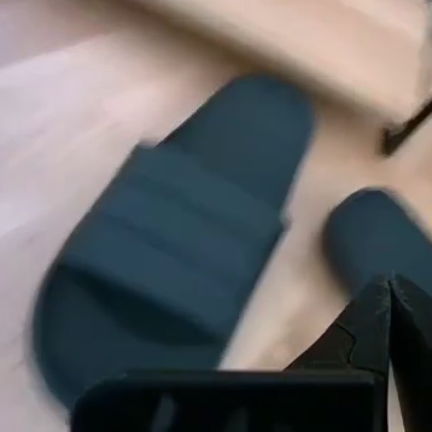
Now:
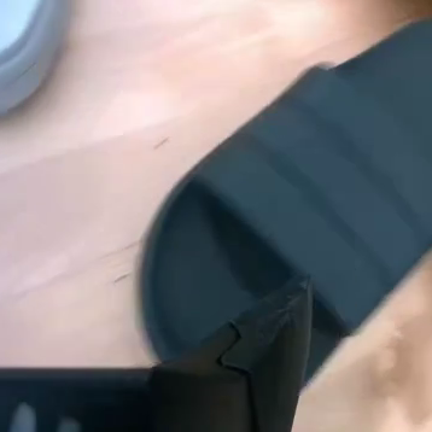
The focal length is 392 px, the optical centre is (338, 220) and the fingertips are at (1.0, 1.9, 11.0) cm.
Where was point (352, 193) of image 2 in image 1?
[195, 232]
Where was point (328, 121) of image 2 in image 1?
[163, 183]
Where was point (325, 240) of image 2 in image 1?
[182, 274]
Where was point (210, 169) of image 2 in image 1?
[73, 248]
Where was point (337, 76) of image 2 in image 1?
[165, 147]
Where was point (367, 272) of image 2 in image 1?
[223, 289]
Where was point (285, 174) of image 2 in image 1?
[137, 235]
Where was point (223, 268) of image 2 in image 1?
[109, 322]
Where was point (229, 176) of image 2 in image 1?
[91, 249]
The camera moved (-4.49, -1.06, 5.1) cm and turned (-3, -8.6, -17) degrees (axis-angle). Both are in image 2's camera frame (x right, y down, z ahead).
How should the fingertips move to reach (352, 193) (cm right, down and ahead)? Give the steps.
In image 1: (195, 232)
Lens distortion: small
With the camera's turn undone = (195, 232) rotated by (3, 8.6, 17) degrees = (263, 179)
Parallax in x = 263 - 352 = -89 px
Pixels from centre = 263 - 338 = -75 px
Depth = (focal length · move right - pixels from centre · move ahead) / parallax = (392 · (-4.49) - (-75) · 5.1) / (-89) = (-1760.08 - (-382.5)) / (-89) = -1377.58 / (-89) = 15.5 cm
Right of the camera = (x - centre x) · depth / focal length = (352 - 338) · 15.5 / 392 = 0.6 cm
Down from the camera = (y - centre y) · depth / focal length = (193 - 220) · 15.5 / 392 = -1.1 cm
Offset = (right, down, depth) - fingertips = (0.6, -1.1, 15.5) - (1.0, 1.9, 11.0) = (-0.4, -3.0, 4.5) cm
Is that point where the fingertips would close? no
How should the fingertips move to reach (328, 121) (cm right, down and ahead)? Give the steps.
In image 1: (163, 183)
Lens distortion: small
With the camera's turn undone = (163, 183) rotated by (3, 8.6, 17) degrees = (248, 126)
Parallax in x = 248 - 328 = -80 px
Pixels from centre = 248 - 338 = -90 px
Depth = (focal length · move right - pixels from centre · move ahead) / parallax = (392 · (-4.49) - (-90) · 5.1) / (-80) = (-1760.08 - (-459)) / (-80) = -1301.08 / (-80) = 16.3 cm
Right of the camera = (x - centre x) · depth / focal length = (328 - 338) · 16.3 / 392 = -0.4 cm
Down from the camera = (y - centre y) · depth / focal length = (121 - 220) · 16.3 / 392 = -4.1 cm
Offset = (right, down, depth) - fingertips = (-0.4, -4.1, 16.3) - (1.0, 1.9, 11.0) = (-1.4, -6.0, 5.3) cm
Is that point where the fingertips would close? no
